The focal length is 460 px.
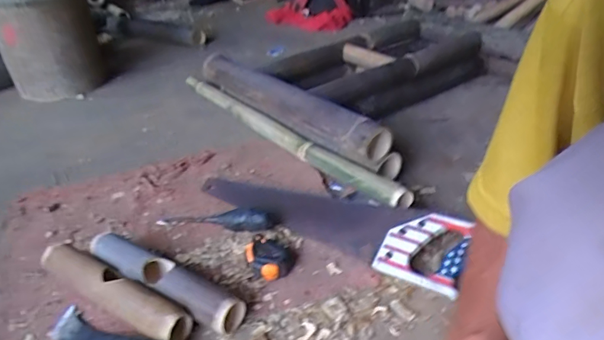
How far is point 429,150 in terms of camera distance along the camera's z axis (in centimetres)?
93.9

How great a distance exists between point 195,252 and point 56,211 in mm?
329

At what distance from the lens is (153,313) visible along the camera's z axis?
1.917 feet

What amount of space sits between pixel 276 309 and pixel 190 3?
1735 millimetres

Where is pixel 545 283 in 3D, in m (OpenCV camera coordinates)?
(0.085, 0.039, 0.160)

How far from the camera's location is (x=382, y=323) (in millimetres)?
605

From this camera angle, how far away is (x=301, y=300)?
0.646 meters

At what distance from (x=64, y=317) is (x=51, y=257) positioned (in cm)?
10.1

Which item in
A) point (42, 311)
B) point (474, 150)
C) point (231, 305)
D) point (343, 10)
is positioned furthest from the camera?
point (343, 10)

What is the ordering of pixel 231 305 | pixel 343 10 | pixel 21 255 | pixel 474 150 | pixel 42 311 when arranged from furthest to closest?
pixel 343 10
pixel 474 150
pixel 21 255
pixel 42 311
pixel 231 305

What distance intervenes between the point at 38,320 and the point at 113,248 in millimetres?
135

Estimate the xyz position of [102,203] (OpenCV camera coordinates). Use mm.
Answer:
(-378, 63, 871)

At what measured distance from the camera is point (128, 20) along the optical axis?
2.270m

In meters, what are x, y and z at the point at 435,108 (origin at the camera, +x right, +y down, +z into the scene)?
(0.313, -0.145, 1.078)

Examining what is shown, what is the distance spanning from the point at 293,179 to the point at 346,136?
0.531ft

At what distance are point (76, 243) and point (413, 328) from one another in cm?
57.8

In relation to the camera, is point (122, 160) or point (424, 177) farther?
point (122, 160)

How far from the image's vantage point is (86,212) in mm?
861

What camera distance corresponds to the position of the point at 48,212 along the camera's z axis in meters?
0.865

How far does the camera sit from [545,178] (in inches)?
6.61

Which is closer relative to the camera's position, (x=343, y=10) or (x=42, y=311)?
(x=42, y=311)

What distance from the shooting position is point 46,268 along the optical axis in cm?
70.4

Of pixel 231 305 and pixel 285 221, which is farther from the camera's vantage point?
pixel 285 221
